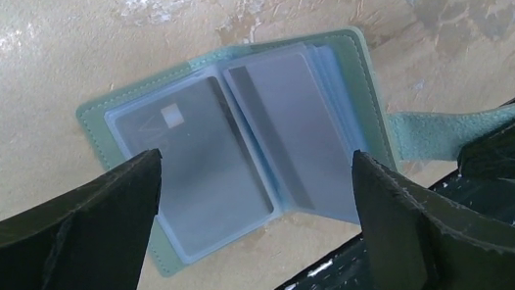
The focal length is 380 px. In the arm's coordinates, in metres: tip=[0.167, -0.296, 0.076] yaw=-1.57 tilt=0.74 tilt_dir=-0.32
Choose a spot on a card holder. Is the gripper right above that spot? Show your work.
Card holder: pixel (257, 126)
Where the gripper would land: (229, 127)
Error right in the picture ≈ 0.014 m
Error up in the picture ≈ 0.001 m
Picture right, in the arm's axes = (cos(yaw), sin(yaw)) = (cos(-1.57), sin(-1.57)) = (0.001, -1.000)
Picture up, in the arm's axes = (-sin(yaw), cos(yaw)) = (1.000, 0.001)
Move = error right * picture right + error up * picture up = 0.014 * (0.001, -1.000) + 0.001 * (1.000, 0.001) = (0.001, -0.014) m
Goal = tip + move = (0.167, -0.296) + (0.001, -0.014) = (0.168, -0.310) m
Length of the move = sqrt(0.001^2 + (-0.014)^2) = 0.014 m
Lined up (within 0.02 m)? 0.014 < 0.02, so yes
